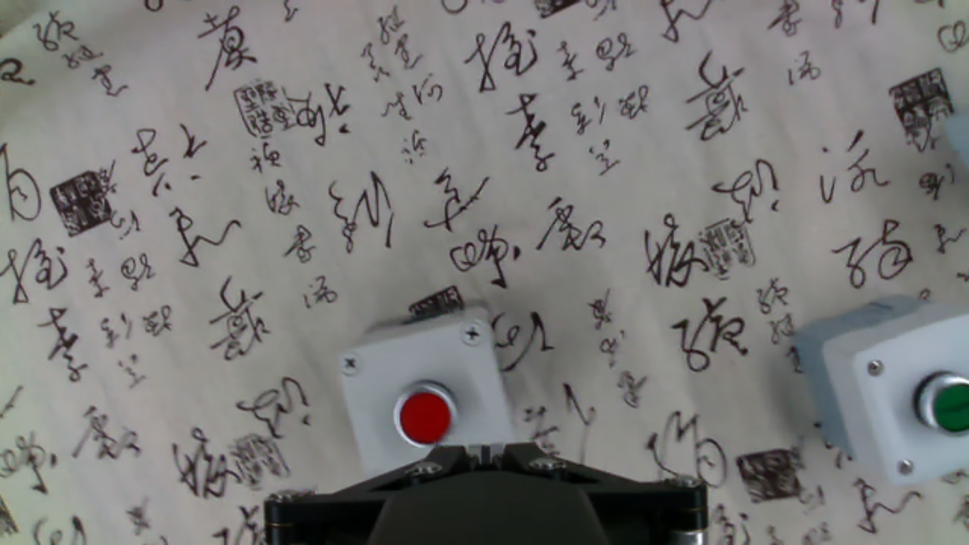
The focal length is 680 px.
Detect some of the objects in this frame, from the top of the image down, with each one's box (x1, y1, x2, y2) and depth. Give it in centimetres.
white box with green button: [795, 295, 969, 484], 33.1 cm
white box with red button: [339, 307, 515, 475], 31.5 cm

